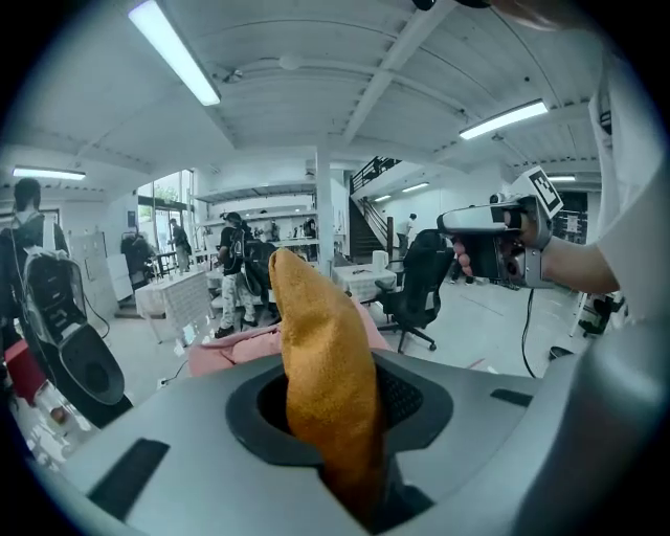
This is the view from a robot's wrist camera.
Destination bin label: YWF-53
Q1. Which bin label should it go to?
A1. Bin YWF-53

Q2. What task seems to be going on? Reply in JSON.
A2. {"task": "handling cloth with a hand-held gripper"}

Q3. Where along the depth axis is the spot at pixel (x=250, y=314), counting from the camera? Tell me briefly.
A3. 6.4 ft, roughly.

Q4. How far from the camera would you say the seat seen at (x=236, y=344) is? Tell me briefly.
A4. About 1.4 ft from the camera.

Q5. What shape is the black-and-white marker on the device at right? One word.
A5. Square

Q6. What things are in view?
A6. A mustard-coloured cloth, some pink fabric, office chairs, tables, a staircase, several people and a hand holding a gripper device.

